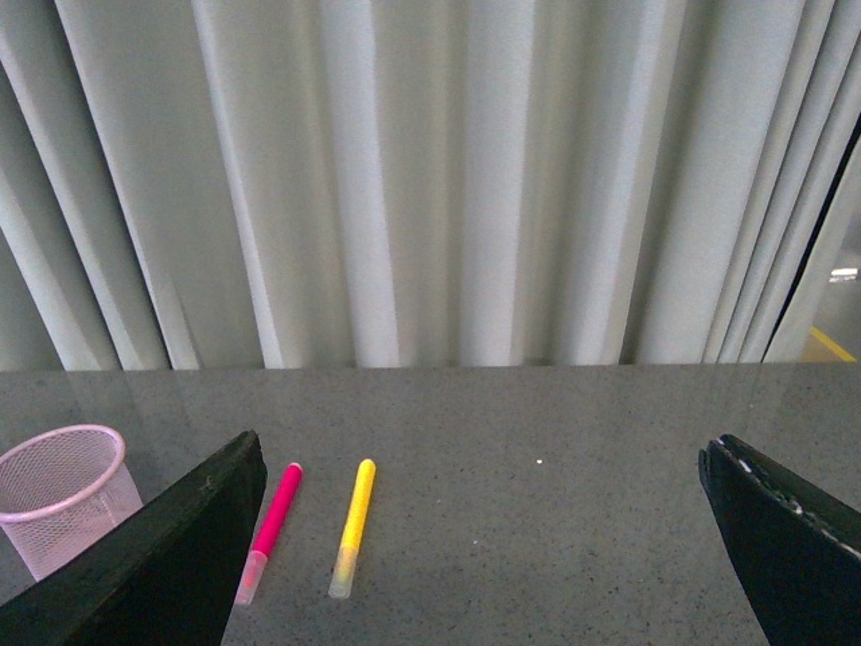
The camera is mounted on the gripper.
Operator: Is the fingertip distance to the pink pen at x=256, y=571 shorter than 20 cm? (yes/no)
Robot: No.
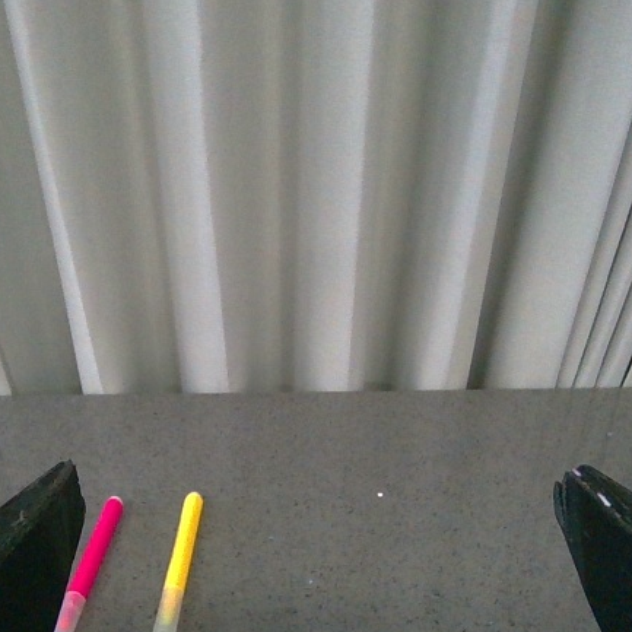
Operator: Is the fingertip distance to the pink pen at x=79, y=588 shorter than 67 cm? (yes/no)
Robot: Yes.
